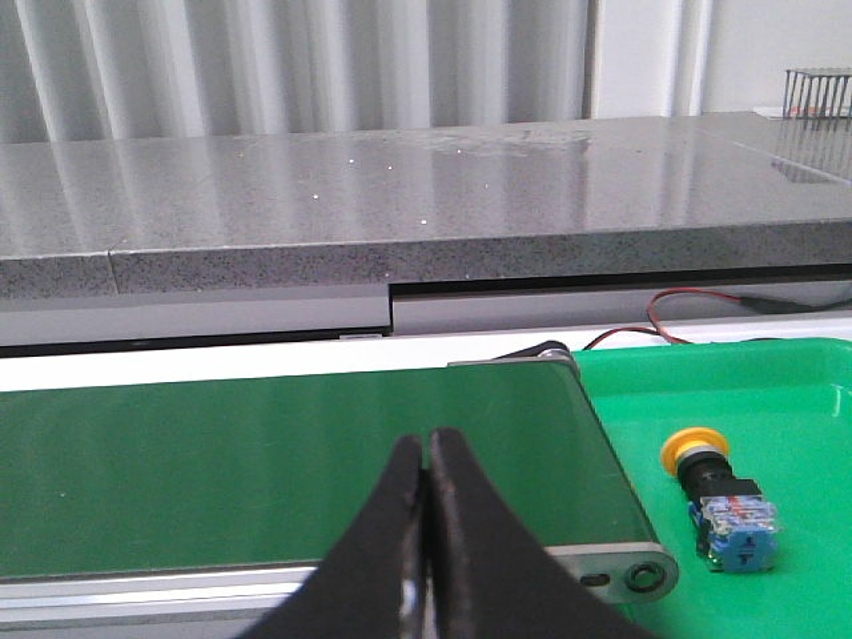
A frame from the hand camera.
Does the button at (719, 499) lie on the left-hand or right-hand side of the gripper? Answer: Right, judging by the image.
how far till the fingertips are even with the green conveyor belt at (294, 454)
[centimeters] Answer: That'd be 17.6 cm.
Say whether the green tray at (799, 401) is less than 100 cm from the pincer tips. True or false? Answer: True.
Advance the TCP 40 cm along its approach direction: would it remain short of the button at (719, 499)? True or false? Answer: False.
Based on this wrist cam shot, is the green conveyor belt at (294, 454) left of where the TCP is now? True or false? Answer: True.
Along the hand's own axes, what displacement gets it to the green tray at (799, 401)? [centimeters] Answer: In the gripper's own frame, the offset from the fingertips to the green tray at (799, 401) is 25.7 cm to the right, 15.3 cm down and 31.0 cm forward.
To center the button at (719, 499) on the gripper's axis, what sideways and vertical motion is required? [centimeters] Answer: The in-plane displacement from the gripper axis to the button at (719, 499) amounts to 14.4 cm to the right and 13.6 cm down.
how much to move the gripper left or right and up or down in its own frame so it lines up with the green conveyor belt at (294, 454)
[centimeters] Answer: Move the gripper 6.6 cm to the left and 11.0 cm down.
